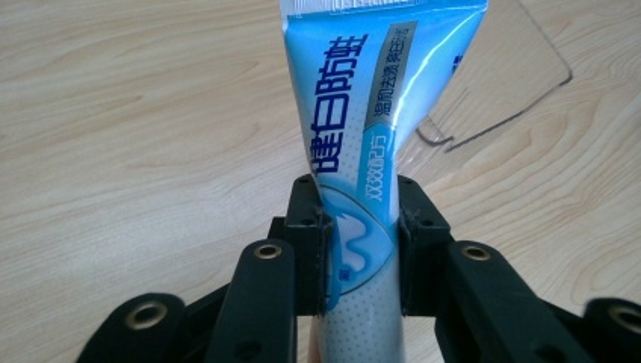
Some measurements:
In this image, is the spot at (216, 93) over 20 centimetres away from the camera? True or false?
true

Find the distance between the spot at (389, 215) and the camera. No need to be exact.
about 8 centimetres

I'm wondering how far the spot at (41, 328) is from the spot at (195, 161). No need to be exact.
about 13 centimetres

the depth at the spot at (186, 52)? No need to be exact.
about 28 centimetres

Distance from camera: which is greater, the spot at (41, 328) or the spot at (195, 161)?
the spot at (195, 161)

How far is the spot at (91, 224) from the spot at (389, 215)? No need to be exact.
about 21 centimetres

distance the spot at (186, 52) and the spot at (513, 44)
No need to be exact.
about 25 centimetres

